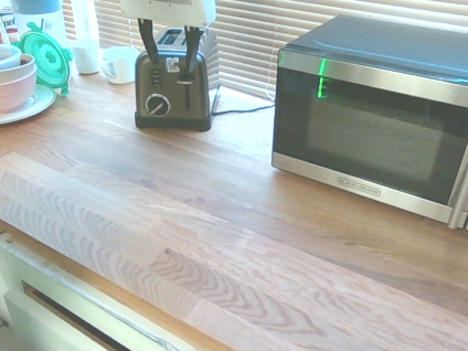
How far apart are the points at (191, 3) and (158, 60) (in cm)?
17.0
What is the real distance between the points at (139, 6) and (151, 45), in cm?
8.1
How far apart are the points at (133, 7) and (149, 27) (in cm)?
4.7
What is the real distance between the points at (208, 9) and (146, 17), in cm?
15.1
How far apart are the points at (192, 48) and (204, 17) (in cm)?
7.8
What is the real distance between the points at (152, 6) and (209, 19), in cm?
12.1
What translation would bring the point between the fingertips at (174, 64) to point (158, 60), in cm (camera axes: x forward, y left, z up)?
1.3, 3.6, 1.1
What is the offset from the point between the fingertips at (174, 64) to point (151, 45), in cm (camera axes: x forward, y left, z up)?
-1.0, 4.5, 3.6
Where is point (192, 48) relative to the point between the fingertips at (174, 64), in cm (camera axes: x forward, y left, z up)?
-5.9, -4.1, 2.0
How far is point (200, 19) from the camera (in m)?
0.776
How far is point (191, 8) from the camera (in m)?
0.774
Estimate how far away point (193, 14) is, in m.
0.779
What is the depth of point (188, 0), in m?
0.772
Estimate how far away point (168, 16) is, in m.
0.808
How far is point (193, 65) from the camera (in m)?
0.858
